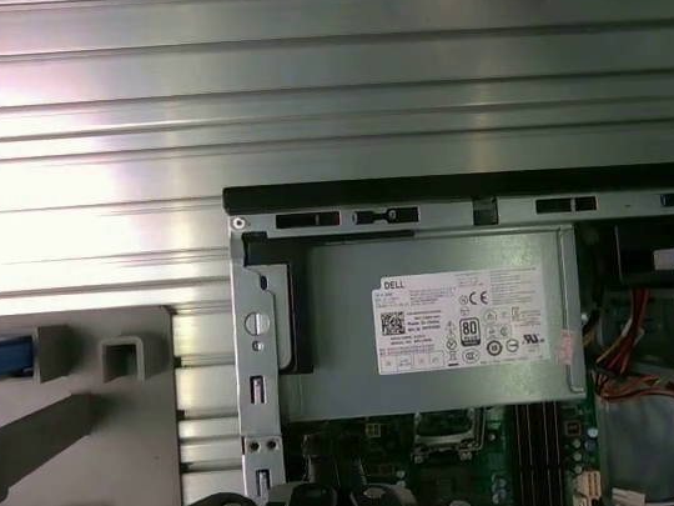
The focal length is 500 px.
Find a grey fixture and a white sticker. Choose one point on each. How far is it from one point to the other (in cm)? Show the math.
Grey fixture: at (63, 412), depth ≈ 31.9 cm
White sticker: at (457, 319), depth ≈ 21.7 cm
Gap in the image plane ≈ 23.4 cm
Depth gap = 31.9 − 21.7 = 10.2 cm
Straight-line distance = √(gap in the image plane² + depth gap²) = √(23.4² + 10.2²) = 25.5 cm
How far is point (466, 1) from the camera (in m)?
0.38
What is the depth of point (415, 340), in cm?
21.6
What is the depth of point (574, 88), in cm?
38.1
